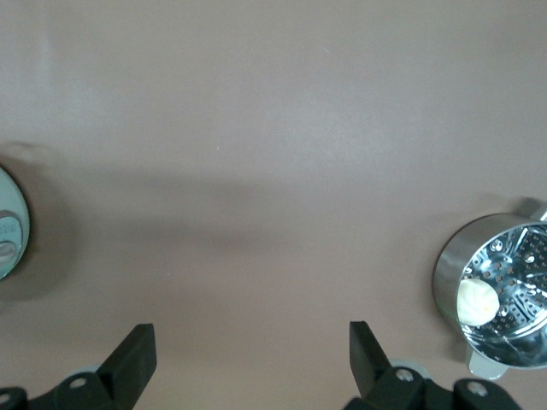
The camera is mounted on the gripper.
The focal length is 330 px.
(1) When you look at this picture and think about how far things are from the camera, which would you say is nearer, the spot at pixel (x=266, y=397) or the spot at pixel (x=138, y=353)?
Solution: spot at pixel (x=138, y=353)
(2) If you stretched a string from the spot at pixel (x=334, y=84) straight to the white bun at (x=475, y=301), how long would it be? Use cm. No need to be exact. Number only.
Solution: 42
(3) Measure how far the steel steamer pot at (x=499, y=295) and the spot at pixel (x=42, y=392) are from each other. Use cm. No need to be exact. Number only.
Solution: 86
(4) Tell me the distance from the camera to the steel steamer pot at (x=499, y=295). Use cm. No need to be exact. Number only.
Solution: 58
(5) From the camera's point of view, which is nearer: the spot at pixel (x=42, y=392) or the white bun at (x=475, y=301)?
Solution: white bun at (x=475, y=301)
